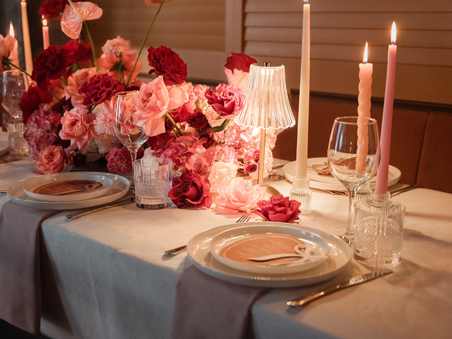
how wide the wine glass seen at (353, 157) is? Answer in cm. ~8.9cm
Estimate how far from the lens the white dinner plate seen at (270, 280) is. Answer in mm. ~1222mm
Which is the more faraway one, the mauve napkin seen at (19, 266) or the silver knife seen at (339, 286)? the mauve napkin
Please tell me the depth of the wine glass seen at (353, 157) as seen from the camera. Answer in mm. ~1373mm
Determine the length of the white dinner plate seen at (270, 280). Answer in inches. ~10.0in
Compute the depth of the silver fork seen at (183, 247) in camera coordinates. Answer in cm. ~139.8cm
